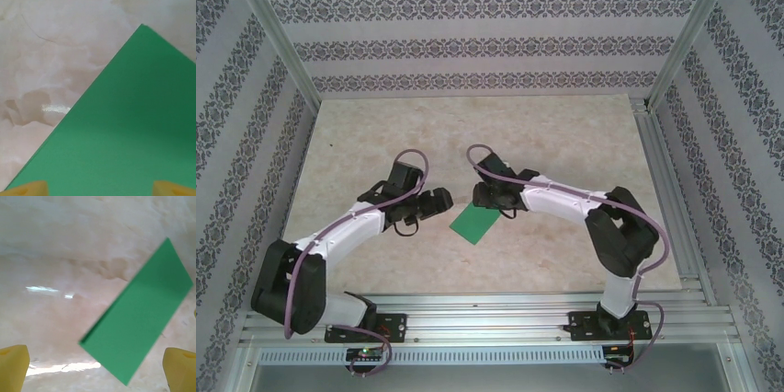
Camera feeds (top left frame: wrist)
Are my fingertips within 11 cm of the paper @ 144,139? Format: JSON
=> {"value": true}
